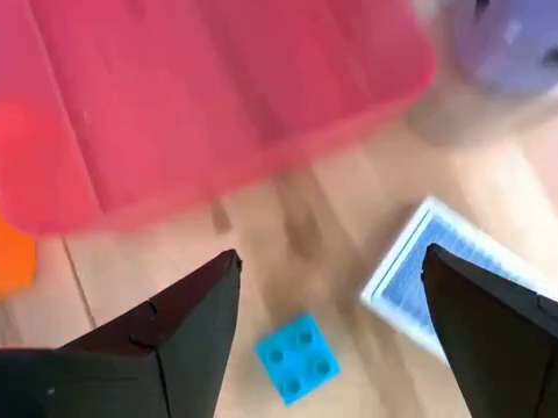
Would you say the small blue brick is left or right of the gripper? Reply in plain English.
Left, I think.

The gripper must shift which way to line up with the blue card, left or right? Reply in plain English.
Right.

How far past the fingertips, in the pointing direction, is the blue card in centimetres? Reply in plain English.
7.1 cm or so.

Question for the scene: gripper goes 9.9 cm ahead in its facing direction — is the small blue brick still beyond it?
Nope

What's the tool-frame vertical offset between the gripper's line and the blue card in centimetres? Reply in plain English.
Shift 4.8 cm down to line up.

